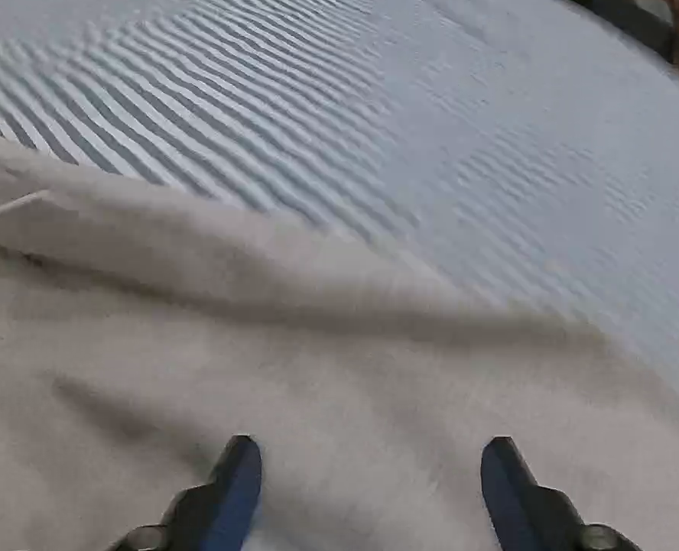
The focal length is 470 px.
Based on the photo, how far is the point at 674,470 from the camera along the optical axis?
260mm

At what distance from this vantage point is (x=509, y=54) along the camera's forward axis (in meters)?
0.599

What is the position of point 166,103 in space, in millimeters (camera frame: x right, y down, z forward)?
(-152, -153, 378)

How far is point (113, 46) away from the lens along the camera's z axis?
1.416 feet

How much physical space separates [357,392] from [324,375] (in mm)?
20

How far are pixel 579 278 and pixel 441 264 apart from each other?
126 millimetres

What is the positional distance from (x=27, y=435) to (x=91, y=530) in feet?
0.206

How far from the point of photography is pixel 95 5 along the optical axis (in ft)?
1.628

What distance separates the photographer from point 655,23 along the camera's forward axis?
2.042 m

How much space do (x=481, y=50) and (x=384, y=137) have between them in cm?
30.5

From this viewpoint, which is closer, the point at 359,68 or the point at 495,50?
the point at 359,68

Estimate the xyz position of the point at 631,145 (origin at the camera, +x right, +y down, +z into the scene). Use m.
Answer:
(0.382, -0.184, 0.530)

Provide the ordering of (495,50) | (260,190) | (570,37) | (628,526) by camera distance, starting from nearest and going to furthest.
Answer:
1. (628,526)
2. (260,190)
3. (495,50)
4. (570,37)

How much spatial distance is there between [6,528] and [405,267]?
0.292m

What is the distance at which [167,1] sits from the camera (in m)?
0.517

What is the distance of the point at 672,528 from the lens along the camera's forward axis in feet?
0.763

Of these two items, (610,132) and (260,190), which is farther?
(610,132)

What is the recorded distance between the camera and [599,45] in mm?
797

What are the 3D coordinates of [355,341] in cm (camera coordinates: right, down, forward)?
(0.9, 3.7, 26.8)

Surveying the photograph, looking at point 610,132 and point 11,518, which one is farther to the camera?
point 610,132

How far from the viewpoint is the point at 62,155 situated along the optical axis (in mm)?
324

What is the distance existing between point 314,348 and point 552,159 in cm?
34.0

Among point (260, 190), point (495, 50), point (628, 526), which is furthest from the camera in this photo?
point (495, 50)
